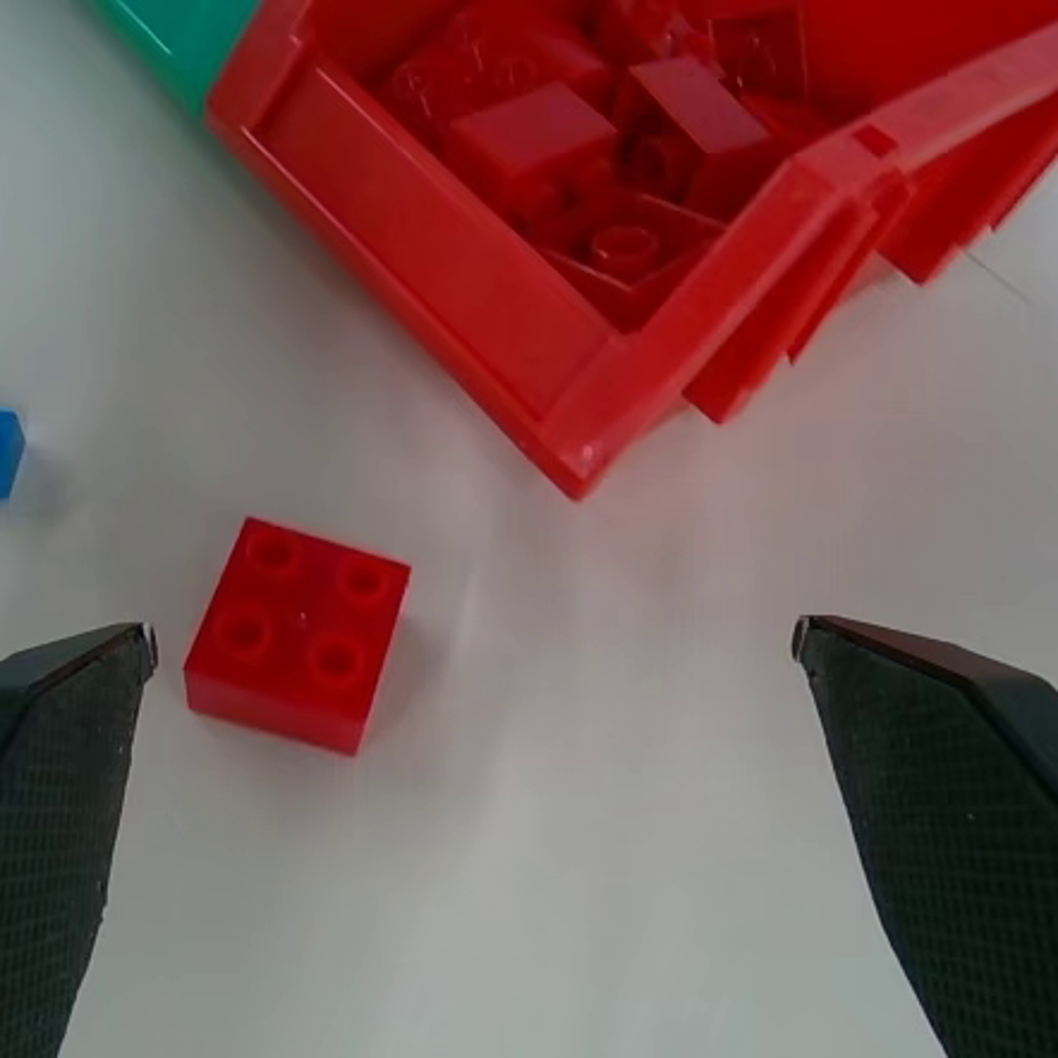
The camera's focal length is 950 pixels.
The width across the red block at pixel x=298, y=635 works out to 3.3 cm.
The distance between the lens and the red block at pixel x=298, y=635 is 16.8 cm.
